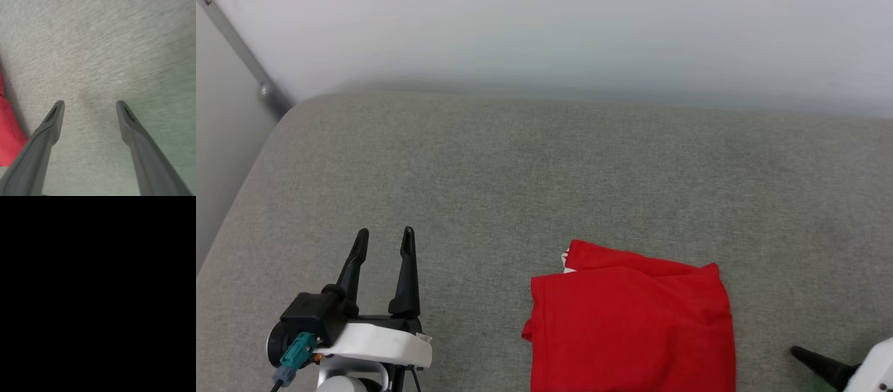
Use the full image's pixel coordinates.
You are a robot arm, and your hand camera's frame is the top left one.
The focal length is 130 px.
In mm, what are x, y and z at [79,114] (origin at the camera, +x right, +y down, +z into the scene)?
(-18, 17, 130)

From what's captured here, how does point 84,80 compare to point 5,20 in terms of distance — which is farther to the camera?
point 5,20

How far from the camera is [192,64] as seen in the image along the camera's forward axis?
0.300 feet

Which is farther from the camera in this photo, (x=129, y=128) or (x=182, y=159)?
(x=182, y=159)

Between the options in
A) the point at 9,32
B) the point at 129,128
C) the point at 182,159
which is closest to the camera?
the point at 129,128

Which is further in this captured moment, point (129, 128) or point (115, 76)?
point (115, 76)

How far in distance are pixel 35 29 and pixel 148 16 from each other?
0.364 ft

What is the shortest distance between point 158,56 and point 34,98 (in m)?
0.13

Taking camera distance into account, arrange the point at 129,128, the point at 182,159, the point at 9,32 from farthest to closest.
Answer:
the point at 9,32 → the point at 182,159 → the point at 129,128

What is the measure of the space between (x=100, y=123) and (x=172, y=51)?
7.9 cm

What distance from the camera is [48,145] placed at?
0.07 meters

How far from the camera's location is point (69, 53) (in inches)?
4.87

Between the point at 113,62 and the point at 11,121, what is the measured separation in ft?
0.46

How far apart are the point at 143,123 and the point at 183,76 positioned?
4.4 cm

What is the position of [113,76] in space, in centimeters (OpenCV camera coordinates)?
(1.3, -1.8, 11.2)

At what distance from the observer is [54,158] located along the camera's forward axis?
0.16m

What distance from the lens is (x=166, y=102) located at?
0.10 m

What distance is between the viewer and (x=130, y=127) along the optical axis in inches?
3.16

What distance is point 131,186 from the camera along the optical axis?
0.12 meters

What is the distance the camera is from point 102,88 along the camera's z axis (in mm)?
117

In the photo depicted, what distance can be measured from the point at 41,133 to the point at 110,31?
9.1 cm

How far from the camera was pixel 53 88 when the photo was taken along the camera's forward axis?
13.6 centimetres

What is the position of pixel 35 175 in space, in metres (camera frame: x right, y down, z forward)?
(-0.028, 0.035, 0.058)
